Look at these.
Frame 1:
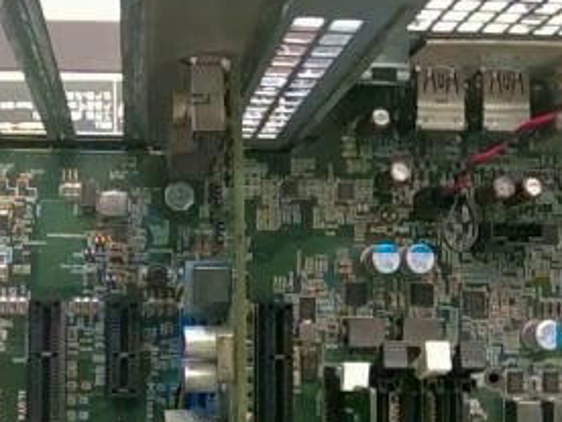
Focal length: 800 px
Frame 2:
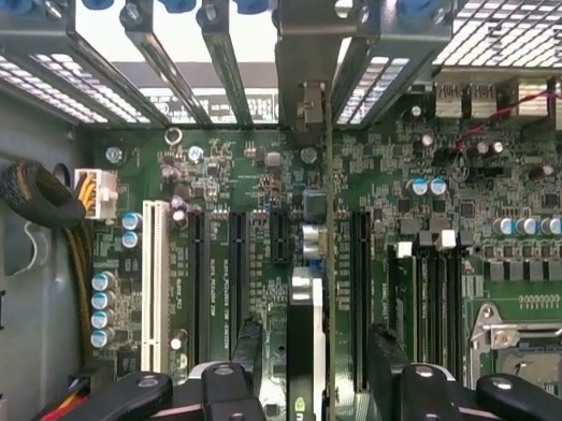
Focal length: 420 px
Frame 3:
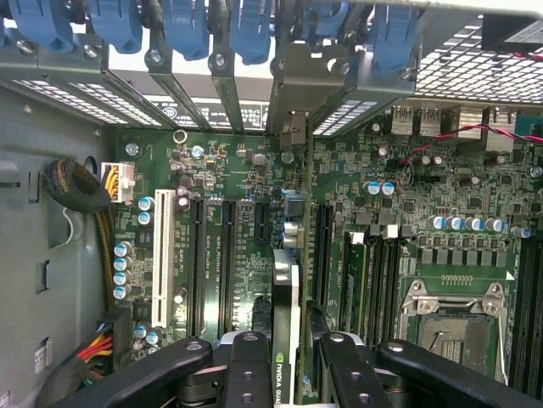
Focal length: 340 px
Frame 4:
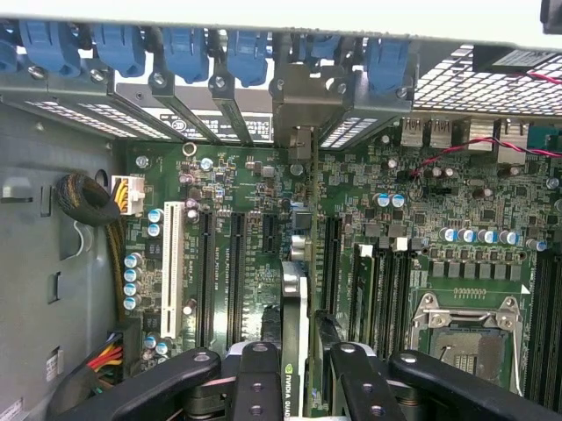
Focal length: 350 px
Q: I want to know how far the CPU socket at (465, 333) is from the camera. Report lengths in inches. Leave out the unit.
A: 9.1
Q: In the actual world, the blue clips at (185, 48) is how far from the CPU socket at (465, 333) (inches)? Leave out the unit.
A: 9.4
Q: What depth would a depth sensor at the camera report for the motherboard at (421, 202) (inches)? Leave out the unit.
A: 8.9
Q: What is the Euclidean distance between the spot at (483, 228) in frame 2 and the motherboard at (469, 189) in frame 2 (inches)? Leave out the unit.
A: 0.8
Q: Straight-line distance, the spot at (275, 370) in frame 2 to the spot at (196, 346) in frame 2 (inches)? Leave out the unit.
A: 1.7
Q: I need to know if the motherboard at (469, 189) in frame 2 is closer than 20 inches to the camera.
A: Yes.
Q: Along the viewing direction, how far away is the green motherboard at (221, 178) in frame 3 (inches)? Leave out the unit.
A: 8.6
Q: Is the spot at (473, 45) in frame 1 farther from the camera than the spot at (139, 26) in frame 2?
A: Yes.
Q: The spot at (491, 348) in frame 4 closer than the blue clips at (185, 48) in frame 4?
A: No.
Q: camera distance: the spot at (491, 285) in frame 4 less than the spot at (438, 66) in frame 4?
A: No.
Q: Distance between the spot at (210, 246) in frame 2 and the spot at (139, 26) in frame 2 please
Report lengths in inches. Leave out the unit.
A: 4.9
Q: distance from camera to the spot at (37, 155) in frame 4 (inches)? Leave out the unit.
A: 5.9
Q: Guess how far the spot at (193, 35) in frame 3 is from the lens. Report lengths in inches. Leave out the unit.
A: 3.7
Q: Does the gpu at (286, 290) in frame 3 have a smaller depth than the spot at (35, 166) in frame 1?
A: Yes.
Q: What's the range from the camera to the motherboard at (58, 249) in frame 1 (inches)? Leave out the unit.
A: 8.5
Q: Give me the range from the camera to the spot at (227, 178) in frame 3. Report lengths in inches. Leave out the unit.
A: 8.6
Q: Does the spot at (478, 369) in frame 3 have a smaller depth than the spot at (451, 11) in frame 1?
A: No.
